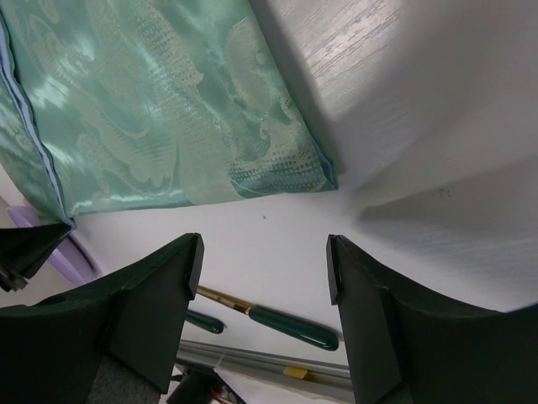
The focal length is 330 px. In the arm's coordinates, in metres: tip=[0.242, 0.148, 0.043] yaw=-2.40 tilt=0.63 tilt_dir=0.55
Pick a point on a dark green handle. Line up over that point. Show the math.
Dark green handle: at (296, 327)
Spot straight below the gripper: (299, 204)
Error right in the picture ≈ 0.007 m
Error up in the picture ≈ -0.118 m
Picture right, in the arm's axes = (cos(yaw), sin(yaw)) = (cos(-2.40), sin(-2.40)) = (-0.737, -0.675)
Picture up, in the arm's axes = (-sin(yaw), cos(yaw)) = (0.675, -0.737)
Move = error right · picture right + error up · picture up = 0.007 · (-0.737, -0.675) + (-0.118) · (0.675, -0.737) = (-0.085, 0.082) m
New position = tip + move = (0.242, 0.148) + (-0.085, 0.082) = (0.157, 0.230) m
Distance to move = √((-0.085)² + 0.082²) = 0.118 m
Lined up before moving (within 0.02 m)? 0.118 ≥ 0.02, so no
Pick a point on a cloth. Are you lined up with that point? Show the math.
Cloth: at (163, 107)
Spot straight below the gripper: (299, 204)
Error right in the picture ≈ -0.085 m
Error up in the picture ≈ 0.030 m
Picture right, in the arm's axes = (cos(yaw), sin(yaw)) = (cos(-2.40), sin(-2.40)) = (-0.737, -0.675)
Picture up, in the arm's axes = (-sin(yaw), cos(yaw)) = (0.675, -0.737)
Move = error right · picture right + error up · picture up = -0.085 · (-0.737, -0.675) + 0.030 · (0.675, -0.737) = (0.083, 0.035) m
New position = tip + move = (0.242, 0.148) + (0.083, 0.035) = (0.325, 0.183) m
Distance to move = √(0.083² + 0.035²) = 0.090 m
Lined up (within 0.02 m)? 0.090 ≥ 0.02, so no
